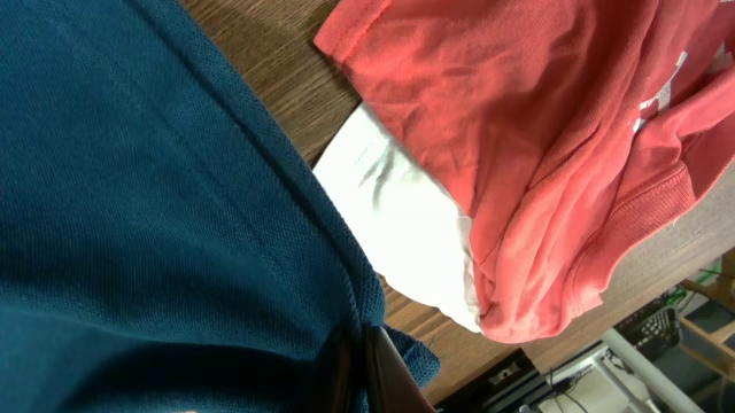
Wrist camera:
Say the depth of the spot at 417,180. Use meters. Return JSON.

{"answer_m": 0.180}

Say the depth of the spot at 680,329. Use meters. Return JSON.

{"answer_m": 1.788}

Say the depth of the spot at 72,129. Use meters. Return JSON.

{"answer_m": 0.132}

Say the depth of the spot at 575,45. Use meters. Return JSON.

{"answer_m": 0.128}

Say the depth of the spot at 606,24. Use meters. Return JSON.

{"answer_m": 0.122}

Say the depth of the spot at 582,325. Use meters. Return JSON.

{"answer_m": 0.307}

